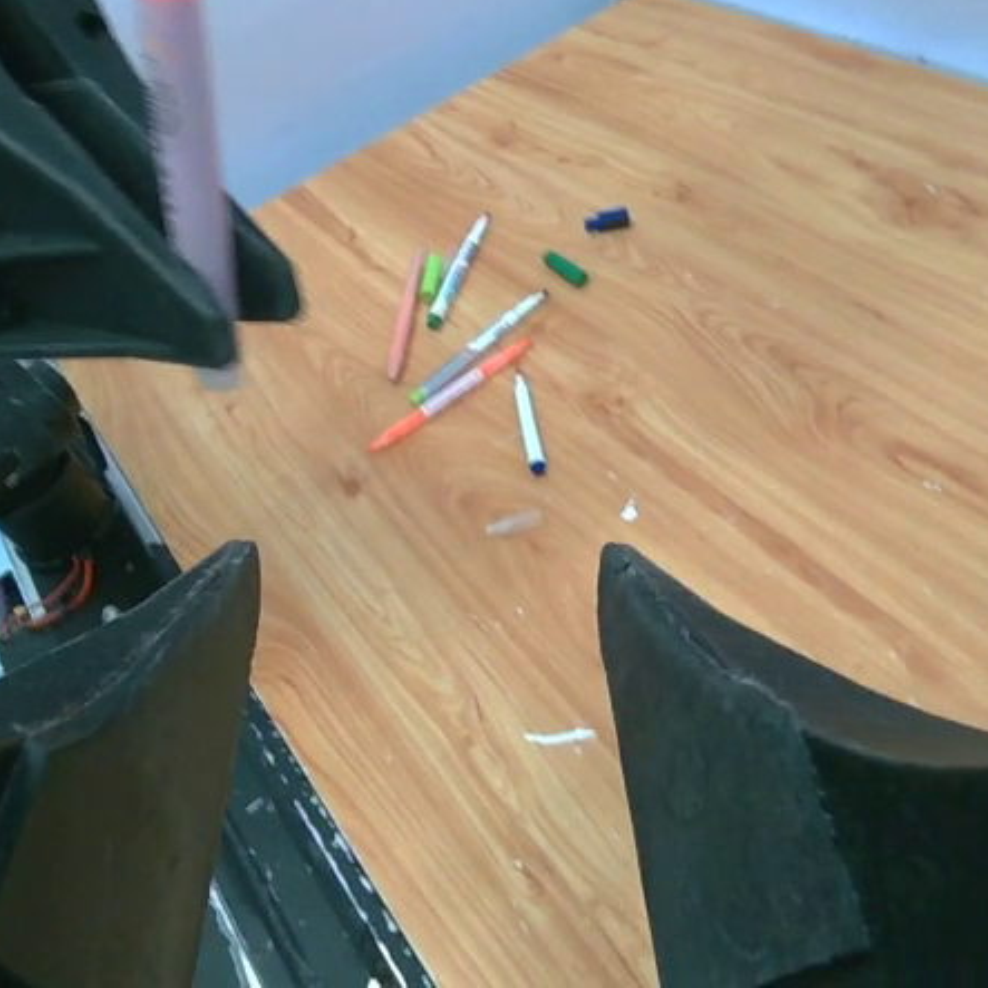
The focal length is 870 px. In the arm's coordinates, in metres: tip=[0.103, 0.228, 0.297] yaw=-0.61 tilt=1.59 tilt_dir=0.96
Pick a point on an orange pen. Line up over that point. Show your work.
Orange pen: at (498, 362)
Going straight down, the gripper lands at: (562, 941)
Gap right in the image ≈ -0.010 m
Gap up in the image ≈ 0.347 m
Image right, in the arm's axes = (cos(yaw), sin(yaw)) = (cos(-0.61), sin(-0.61)) = (0.820, -0.573)
Image up, in the arm's axes = (-sin(yaw), cos(yaw)) = (0.573, 0.820)
Move = gap right × image right + gap up × image up = -0.010 × (0.820, -0.573) + 0.347 × (0.573, 0.820) = (0.191, 0.290) m
New position = tip + move = (0.103, 0.228) + (0.191, 0.290) = (0.294, 0.518) m
Length of the move = √(0.191² + 0.290²) = 0.347 m
Lined up to begin with (within 0.02 m)? 0.347 ≥ 0.02, so no
